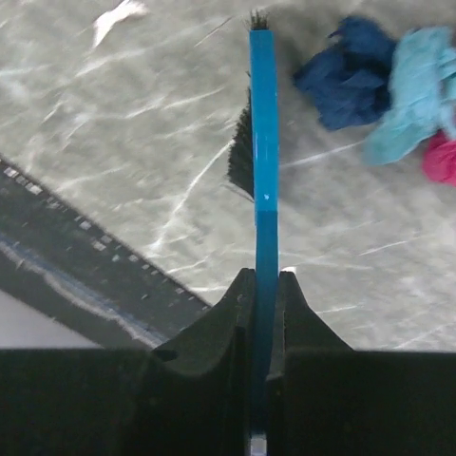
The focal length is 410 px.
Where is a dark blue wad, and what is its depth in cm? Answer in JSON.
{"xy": [354, 71], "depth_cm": 17.8}
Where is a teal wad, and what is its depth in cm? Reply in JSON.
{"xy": [426, 85], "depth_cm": 17.2}
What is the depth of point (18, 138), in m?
0.237
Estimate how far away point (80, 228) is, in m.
0.277
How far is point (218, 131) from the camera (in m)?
0.223
